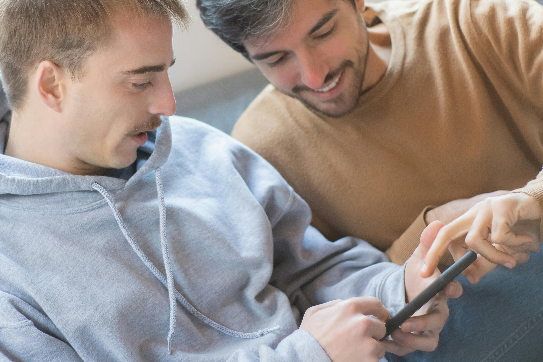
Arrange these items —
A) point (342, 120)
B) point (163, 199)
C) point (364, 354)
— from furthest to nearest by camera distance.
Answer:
point (342, 120) > point (163, 199) > point (364, 354)

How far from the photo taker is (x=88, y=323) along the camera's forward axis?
107 cm

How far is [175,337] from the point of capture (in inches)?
45.0

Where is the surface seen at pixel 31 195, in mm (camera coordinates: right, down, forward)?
(-347, 21, 1126)

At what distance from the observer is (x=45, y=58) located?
1.09 m

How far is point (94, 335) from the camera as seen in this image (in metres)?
1.08

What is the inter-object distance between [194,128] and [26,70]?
0.35 m

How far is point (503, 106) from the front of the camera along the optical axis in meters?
1.42

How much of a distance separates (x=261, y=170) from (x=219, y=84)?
1.30 feet

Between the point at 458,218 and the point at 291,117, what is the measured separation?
0.46m

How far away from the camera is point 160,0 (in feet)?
3.63

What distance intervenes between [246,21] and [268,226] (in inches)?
13.0

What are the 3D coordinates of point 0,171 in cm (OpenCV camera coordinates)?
(-39, -1, 111)

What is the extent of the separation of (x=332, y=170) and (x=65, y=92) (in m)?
0.53

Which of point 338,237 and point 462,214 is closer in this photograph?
point 462,214

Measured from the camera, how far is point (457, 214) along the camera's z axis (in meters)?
1.30

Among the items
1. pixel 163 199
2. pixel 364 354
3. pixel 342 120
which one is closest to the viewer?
pixel 364 354

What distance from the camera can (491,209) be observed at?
41.7 inches

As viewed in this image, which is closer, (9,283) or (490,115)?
(9,283)

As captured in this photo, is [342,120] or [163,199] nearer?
[163,199]

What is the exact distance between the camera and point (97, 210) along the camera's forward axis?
116 centimetres

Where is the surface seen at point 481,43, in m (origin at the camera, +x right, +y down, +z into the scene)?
(0.37, -0.24, 1.37)

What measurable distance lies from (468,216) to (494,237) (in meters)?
0.05
